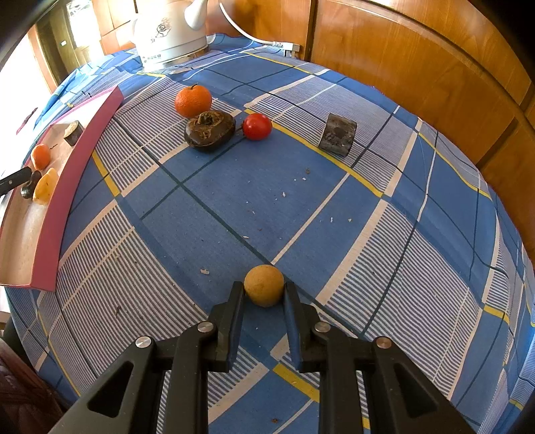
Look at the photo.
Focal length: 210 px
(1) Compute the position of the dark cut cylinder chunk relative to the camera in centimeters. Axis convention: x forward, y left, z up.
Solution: (15.0, -6.3, 8.3)
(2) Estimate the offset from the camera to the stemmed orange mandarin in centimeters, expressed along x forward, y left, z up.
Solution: (16.5, 6.9, 13.2)
